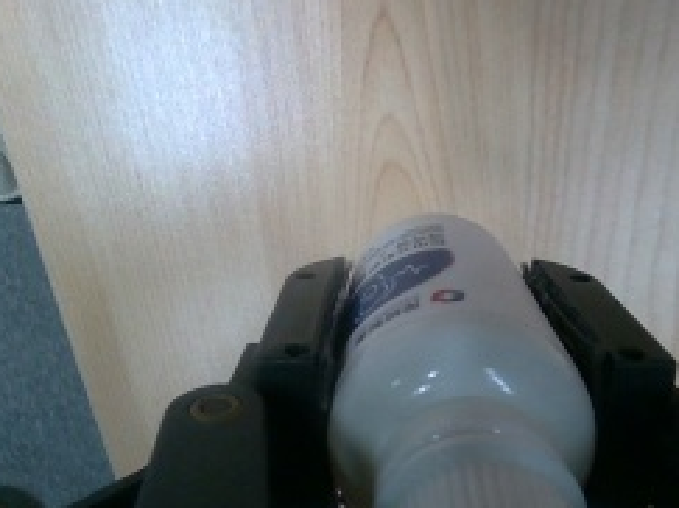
the white bottle at column 456, row 369 camera range - 0.068 m
straight-line distance the white bottle at column 456, row 369 to pixel column 437, row 269 - 0.020 m
distance from camera to pixel column 568, row 378 - 0.070 m
distance from camera to pixel column 577, row 372 - 0.073 m
